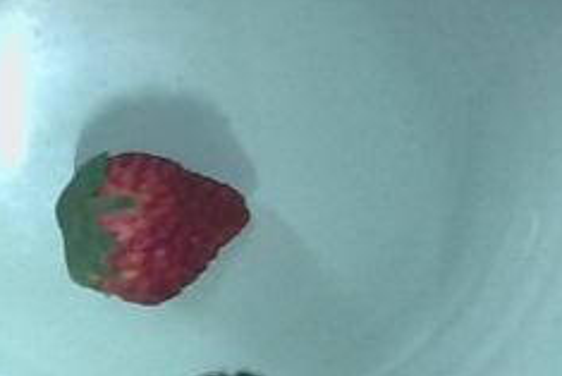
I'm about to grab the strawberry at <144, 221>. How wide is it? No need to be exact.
3 cm

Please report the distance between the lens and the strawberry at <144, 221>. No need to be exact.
22 cm

